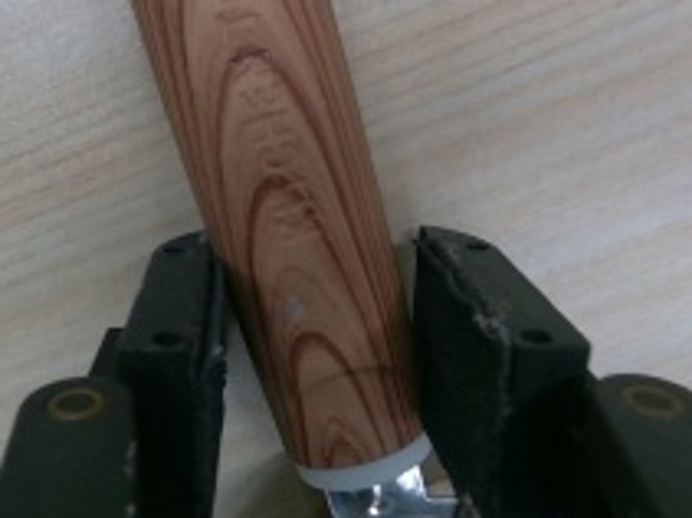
| depth to the wooden handle located at (290, 172) | 9 cm |
| sensor-to-surface at (601, 106) distance | 13 cm |
| depth at the surface at (319, 296) | 9 cm |
| d(the wooden handle located at (290, 172), the surface at (126, 165)) | 4 cm |
| the surface at (80, 113) depth (from camera) | 11 cm |
| the surface at (126, 165) distance to camera | 12 cm |
